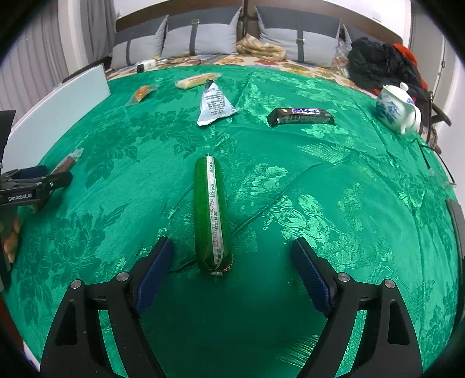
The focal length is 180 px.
If a line-scan sensor read this frame column by column starting from the left edge, which would it capture first, the black chocolate bar at (301, 115) or the green sausage stick at (210, 212)? Answer: the green sausage stick
When painting this scene from back to front, would the green sausage stick at (210, 212) be painted before the white triangular pouch at (214, 104)? Answer: no
If the lens is focused on the black chocolate bar at (301, 115), should I tell the photographer to turn the focus farther or nearer to sharpen the green sausage stick at (210, 212)? Answer: nearer
If the green sausage stick at (210, 212) and the black chocolate bar at (301, 115) were both pushed rightward across the camera's view, which of the black chocolate bar at (301, 115) or the green sausage stick at (210, 212) would be in the lead? Answer: the black chocolate bar
If you read the image row by row starting at the bottom edge, which of the green sausage stick at (210, 212) or the white triangular pouch at (214, 104) comes up first? Answer: the green sausage stick
